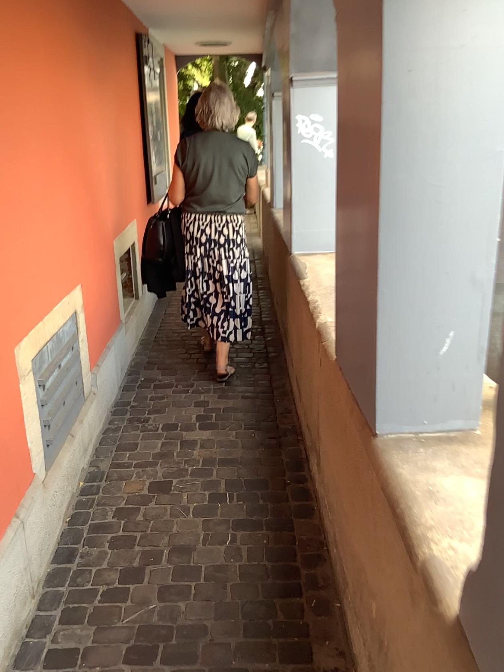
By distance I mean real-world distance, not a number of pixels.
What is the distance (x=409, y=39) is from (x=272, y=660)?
160 centimetres

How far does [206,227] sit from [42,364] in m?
1.61

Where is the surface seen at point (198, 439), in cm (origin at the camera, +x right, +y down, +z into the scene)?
(-26, 50, 305)

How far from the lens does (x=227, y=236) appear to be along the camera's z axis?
3639mm

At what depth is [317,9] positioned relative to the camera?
2.82m

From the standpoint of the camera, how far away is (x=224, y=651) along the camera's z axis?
1811mm

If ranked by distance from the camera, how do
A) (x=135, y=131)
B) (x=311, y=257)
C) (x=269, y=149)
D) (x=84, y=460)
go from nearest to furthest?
(x=84, y=460), (x=311, y=257), (x=269, y=149), (x=135, y=131)

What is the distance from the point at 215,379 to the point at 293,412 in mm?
666

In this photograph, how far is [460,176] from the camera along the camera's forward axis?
4.27 ft

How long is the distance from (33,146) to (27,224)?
0.30m

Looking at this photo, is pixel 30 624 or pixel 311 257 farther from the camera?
pixel 311 257

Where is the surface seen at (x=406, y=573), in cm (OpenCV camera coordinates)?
(28, 43, 114)

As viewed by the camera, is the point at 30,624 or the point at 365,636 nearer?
the point at 365,636

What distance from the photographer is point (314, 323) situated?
3.20 metres

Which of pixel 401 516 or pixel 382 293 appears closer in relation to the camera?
pixel 401 516

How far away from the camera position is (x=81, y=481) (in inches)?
105

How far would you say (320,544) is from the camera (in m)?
2.27

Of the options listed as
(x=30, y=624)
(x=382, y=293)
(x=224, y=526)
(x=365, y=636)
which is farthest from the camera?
(x=224, y=526)

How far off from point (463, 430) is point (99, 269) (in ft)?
7.56

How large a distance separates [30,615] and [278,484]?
3.64ft

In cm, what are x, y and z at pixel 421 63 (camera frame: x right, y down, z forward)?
(32, -52, 123)

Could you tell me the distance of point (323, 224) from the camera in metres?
3.33

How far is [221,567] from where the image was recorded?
7.10 feet
